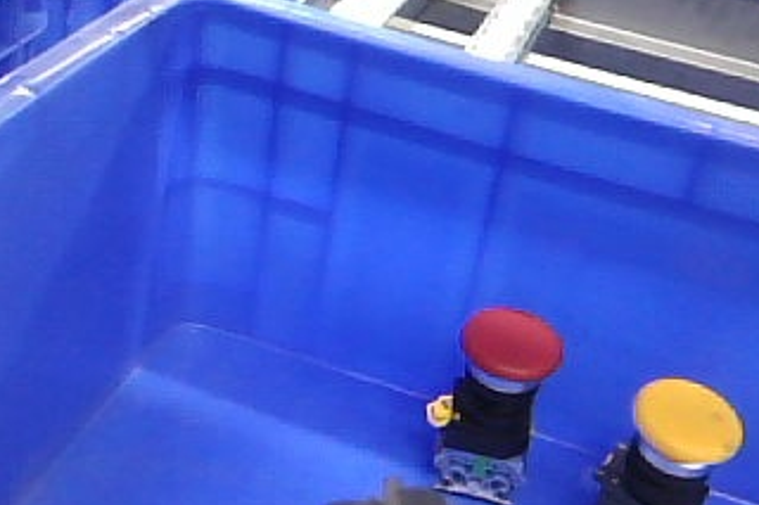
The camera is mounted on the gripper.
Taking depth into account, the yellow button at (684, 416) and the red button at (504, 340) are 3 in apart.
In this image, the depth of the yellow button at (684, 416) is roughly 16 in.
